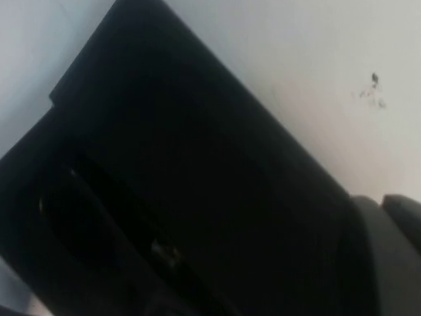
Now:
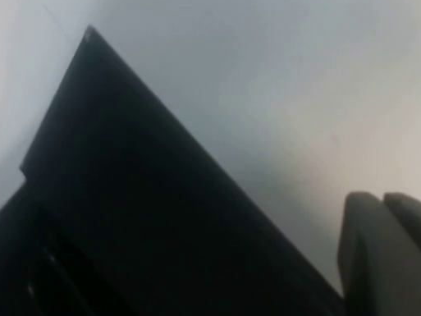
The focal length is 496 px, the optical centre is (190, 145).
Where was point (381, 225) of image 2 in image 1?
on the gripper
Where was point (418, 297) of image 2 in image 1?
on the gripper
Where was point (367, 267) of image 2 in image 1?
on the gripper
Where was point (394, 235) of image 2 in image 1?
on the gripper
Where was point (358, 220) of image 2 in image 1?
on the gripper
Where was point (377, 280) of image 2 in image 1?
on the gripper
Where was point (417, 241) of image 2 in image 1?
on the gripper
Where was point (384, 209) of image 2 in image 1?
on the gripper
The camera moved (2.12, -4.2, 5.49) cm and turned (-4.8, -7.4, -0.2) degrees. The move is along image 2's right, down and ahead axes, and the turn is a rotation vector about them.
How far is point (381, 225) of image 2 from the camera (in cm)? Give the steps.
Match in image 1: it moves with the camera, so can't triangulate
Depth by eye ≈ 10.0 cm
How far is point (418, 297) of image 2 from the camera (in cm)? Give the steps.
Match in image 1: it moves with the camera, so can't triangulate
Depth by eye ≈ 7.5 cm
